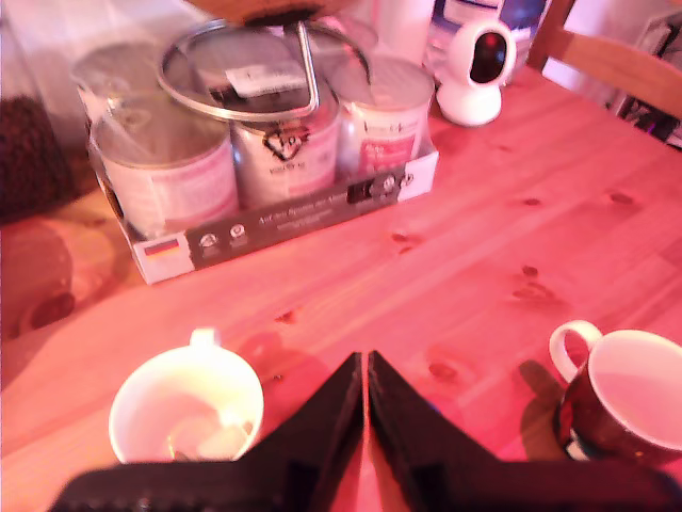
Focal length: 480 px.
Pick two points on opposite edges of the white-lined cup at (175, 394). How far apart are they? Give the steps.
True span ≈ 8.1 cm
Opposite edges: (115, 396), (262, 393)
Apparent span = √((262 - 115)² + (396 - 393)²) = 147 px
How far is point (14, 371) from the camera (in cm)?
36.0
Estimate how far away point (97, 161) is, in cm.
39.0
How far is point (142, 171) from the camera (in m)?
0.35
